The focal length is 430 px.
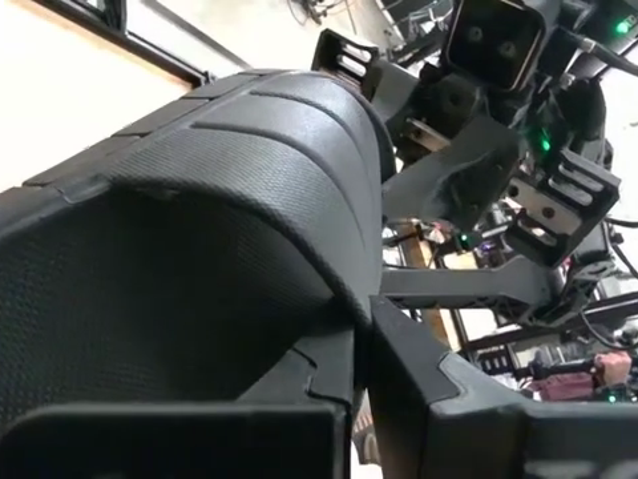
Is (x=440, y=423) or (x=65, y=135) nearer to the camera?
(x=440, y=423)

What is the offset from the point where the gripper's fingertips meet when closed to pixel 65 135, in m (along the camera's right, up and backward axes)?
(-0.271, 0.127, -0.333)

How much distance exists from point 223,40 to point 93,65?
2385 millimetres

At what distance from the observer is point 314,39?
402.0 centimetres

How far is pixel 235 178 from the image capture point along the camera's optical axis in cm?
8.3

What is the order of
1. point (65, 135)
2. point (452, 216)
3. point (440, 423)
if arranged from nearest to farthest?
point (440, 423)
point (452, 216)
point (65, 135)

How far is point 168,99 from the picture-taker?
599mm

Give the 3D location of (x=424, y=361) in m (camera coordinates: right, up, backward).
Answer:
(0.017, -0.020, -0.070)

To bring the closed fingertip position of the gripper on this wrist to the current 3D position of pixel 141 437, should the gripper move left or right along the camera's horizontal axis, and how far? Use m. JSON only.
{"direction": "left", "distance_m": 0.026}

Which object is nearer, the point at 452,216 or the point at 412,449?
the point at 412,449

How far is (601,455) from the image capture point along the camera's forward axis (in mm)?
35

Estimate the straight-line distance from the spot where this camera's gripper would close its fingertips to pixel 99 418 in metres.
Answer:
0.081

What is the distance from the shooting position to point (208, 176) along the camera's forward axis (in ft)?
0.269

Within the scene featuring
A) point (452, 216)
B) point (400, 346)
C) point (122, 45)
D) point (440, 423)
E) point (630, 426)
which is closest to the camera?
point (630, 426)

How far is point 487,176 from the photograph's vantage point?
0.216m

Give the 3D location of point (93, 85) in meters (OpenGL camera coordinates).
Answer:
(-0.257, 0.175, -0.494)

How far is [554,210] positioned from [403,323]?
6.95 inches

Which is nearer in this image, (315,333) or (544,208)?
(315,333)

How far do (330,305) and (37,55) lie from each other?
0.497 metres

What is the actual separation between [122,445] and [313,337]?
0.048m

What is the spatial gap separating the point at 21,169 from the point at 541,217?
0.425 metres

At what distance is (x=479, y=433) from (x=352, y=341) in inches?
1.37

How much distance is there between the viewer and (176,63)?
0.614 m

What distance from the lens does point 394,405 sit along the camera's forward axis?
74 mm

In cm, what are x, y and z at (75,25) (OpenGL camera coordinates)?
(-28.1, 24.6, -49.8)

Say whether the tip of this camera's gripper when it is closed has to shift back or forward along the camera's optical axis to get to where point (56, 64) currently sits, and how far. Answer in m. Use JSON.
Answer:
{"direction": "forward", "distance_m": 0.350}

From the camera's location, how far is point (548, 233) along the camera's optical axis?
0.232m
